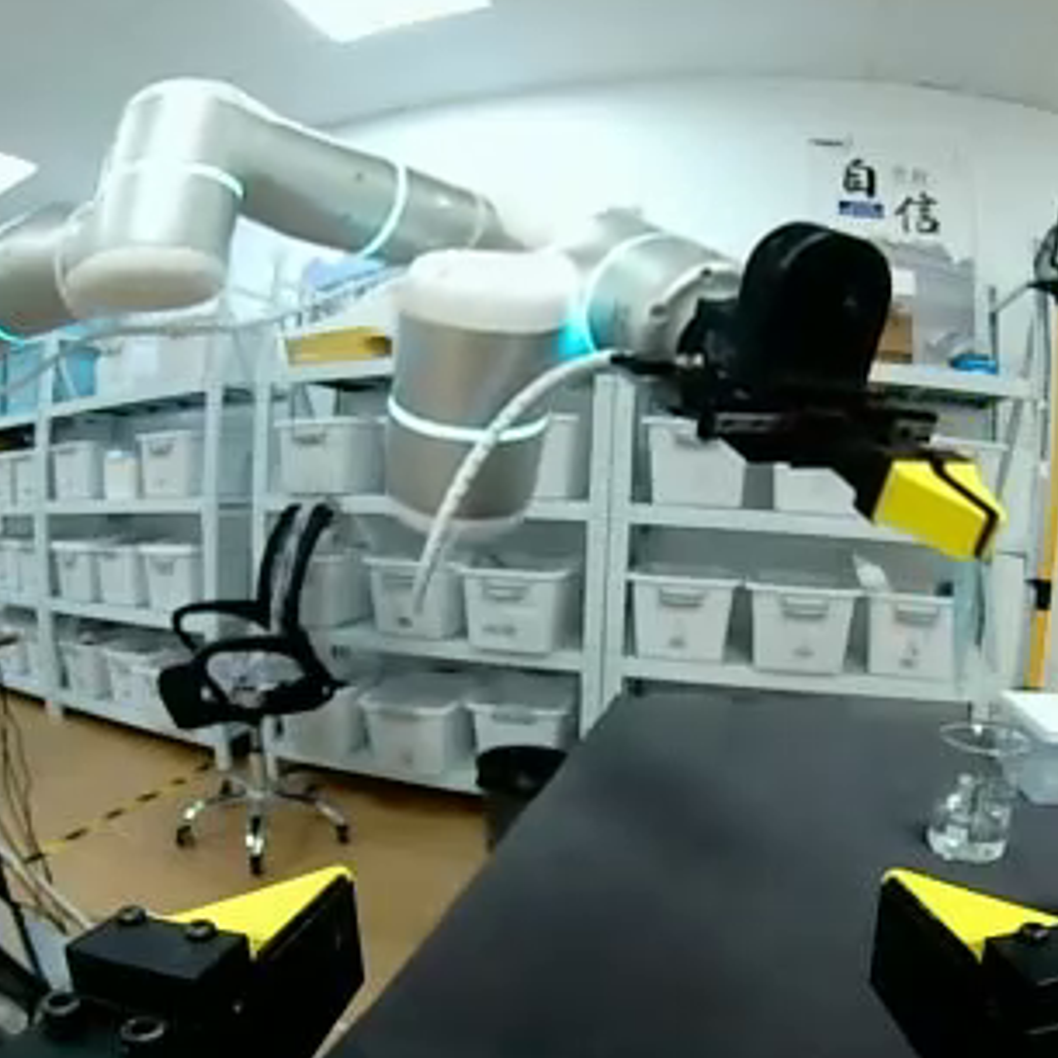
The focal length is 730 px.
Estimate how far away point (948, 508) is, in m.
0.245
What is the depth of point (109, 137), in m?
2.153
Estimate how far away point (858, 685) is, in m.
1.904
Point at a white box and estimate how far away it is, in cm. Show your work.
Pixel: (681, 608)
Opposite edges: (633, 610), (730, 618)
Span in pixels = sqrt((730 - 633)**2 + (618 - 610)**2) = 97 px
Real span ~ 26.0 cm
Depth = focal length * real span / span in pixels = 730 * 26.0 / 97 = 195.7 cm
